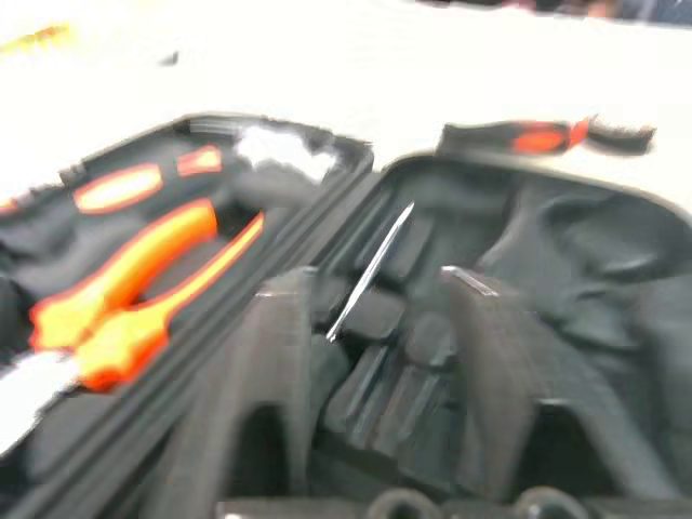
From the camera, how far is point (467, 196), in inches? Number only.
8.5
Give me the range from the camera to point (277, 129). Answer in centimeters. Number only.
25.4
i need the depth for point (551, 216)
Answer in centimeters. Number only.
19.3
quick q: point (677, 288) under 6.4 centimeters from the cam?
no
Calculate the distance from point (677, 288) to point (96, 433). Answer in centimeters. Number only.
19.2
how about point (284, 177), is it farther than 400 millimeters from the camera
no
